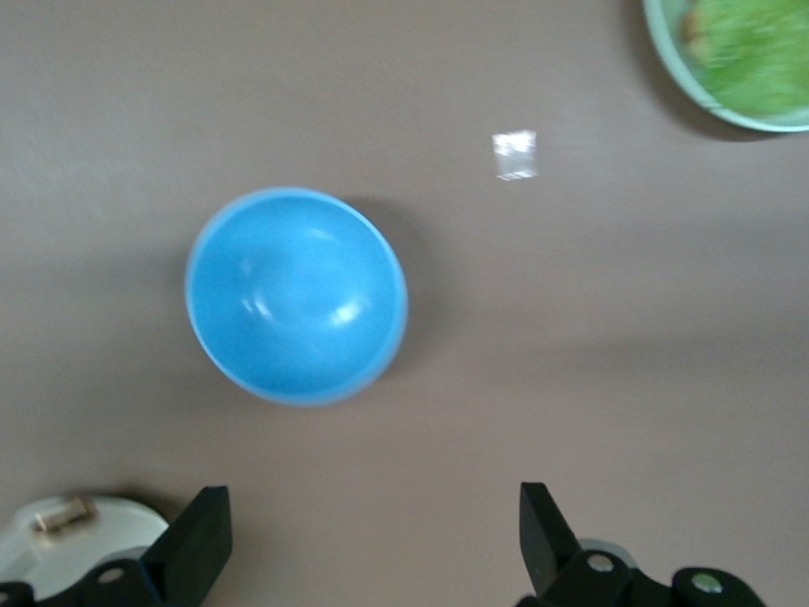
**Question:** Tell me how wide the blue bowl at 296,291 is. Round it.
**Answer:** 13 centimetres

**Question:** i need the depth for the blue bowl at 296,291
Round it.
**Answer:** 34 centimetres

